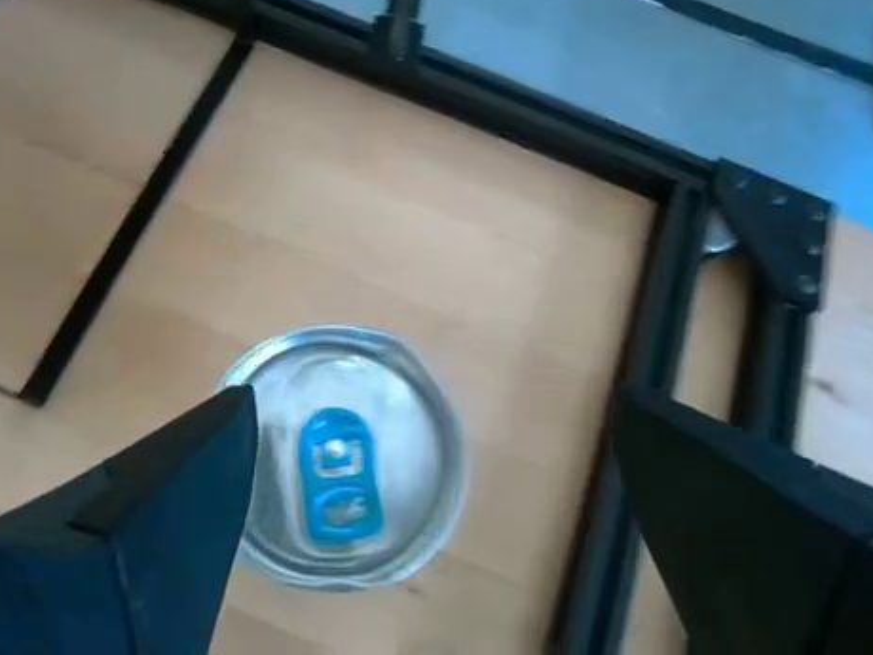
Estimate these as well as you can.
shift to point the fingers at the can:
Left 1.8 cm / down 9.2 cm.
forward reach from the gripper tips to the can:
11.8 cm.
